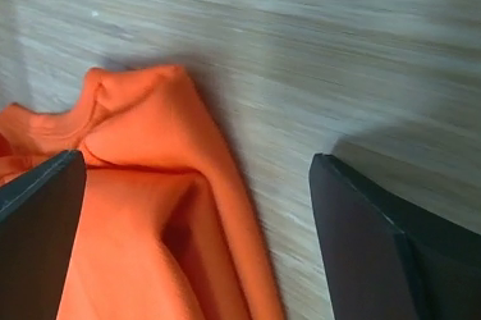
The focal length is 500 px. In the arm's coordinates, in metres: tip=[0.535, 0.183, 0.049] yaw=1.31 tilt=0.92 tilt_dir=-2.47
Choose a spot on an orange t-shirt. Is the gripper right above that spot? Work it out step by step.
Orange t-shirt: pixel (172, 316)
Going straight down, the gripper lands at: (258, 131)
Offset right in the picture ≈ -0.007 m
Offset up in the picture ≈ -0.063 m
Picture right, in the arm's axes = (cos(yaw), sin(yaw)) = (cos(1.31), sin(1.31)) = (0.258, 0.966)
Picture up, in the arm's axes = (-sin(yaw), cos(yaw)) = (-0.966, 0.258)
Move = offset right × picture right + offset up × picture up = -0.007 × (0.258, 0.966) + (-0.063) × (-0.966, 0.258) = (0.059, -0.023) m
New position = tip + move = (0.535, 0.183) + (0.059, -0.023) = (0.594, 0.160) m
Length of the move = √(0.059² + (-0.023)²) = 0.063 m
Lined up (within 0.02 m)? 0.063 ≥ 0.02, so no
